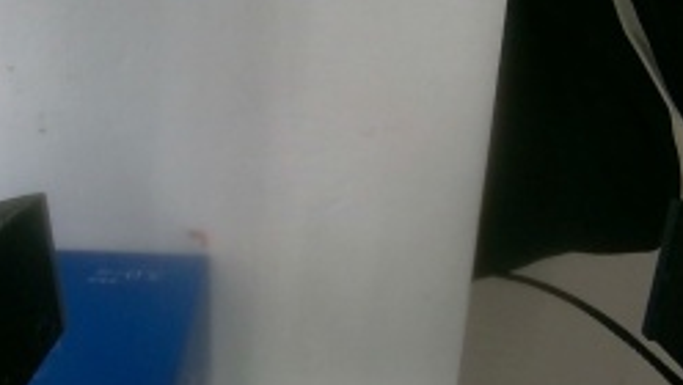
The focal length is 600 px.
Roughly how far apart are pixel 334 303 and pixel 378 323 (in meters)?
0.027

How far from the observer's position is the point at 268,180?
300mm

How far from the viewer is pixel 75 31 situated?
0.269 metres

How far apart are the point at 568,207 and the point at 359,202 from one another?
0.606 feet

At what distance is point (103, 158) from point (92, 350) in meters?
0.107

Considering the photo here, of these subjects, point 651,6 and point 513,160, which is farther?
point 513,160

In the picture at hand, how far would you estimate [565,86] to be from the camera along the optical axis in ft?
1.316

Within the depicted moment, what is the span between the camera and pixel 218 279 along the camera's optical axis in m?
0.313

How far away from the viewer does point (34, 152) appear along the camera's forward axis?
0.283 metres

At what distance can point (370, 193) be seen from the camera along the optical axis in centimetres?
30.8

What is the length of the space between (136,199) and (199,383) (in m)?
0.097

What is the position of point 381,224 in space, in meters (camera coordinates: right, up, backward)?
(0.020, -0.017, -0.314)

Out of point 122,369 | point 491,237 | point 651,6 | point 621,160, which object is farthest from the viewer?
point 491,237

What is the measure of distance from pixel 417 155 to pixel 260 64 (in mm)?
90

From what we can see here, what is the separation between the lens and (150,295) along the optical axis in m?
0.262

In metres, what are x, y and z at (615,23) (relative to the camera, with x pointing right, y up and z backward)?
(0.169, 0.105, -0.385)

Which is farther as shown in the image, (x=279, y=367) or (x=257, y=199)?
(x=279, y=367)

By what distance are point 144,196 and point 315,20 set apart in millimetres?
121

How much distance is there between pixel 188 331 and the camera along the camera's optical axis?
24.1cm

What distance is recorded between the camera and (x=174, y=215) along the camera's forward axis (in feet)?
0.985

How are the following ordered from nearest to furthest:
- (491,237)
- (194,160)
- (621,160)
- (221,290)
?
1. (194,160)
2. (221,290)
3. (621,160)
4. (491,237)

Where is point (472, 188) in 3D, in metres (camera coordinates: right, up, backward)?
(0.066, 0.002, -0.313)

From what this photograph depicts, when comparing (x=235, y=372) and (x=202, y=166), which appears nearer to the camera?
(x=202, y=166)
